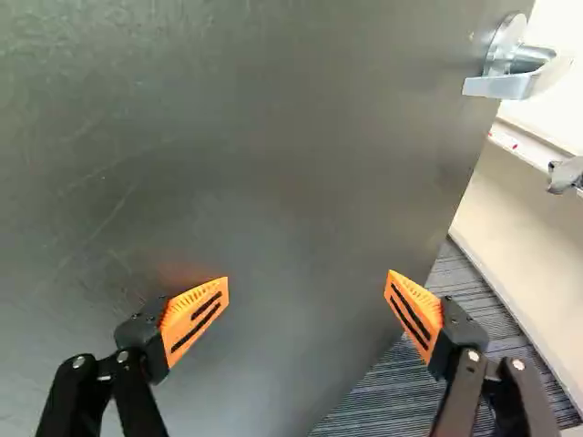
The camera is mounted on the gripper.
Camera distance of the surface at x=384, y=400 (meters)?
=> Around 0.809 m.
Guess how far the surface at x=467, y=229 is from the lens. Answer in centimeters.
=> The camera is 116.7 cm from the surface at x=467, y=229.
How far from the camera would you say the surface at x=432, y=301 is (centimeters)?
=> Depth: 13.7 cm.
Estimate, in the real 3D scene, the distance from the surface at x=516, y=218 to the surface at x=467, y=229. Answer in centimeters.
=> Around 27.3 cm.
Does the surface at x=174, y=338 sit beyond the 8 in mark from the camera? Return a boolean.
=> false
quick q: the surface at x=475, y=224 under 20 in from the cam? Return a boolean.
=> false
